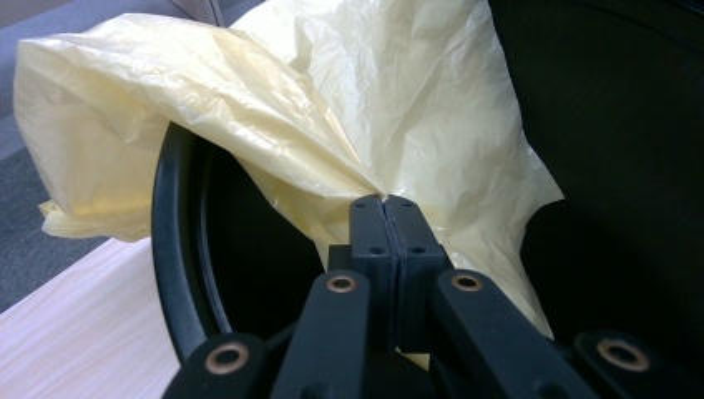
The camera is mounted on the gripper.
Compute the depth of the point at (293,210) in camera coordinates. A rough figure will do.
16 centimetres
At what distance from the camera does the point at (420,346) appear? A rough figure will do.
9 centimetres
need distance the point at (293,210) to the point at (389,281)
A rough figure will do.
9 centimetres
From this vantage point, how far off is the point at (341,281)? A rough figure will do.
7 centimetres
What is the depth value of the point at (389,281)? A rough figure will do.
8 centimetres
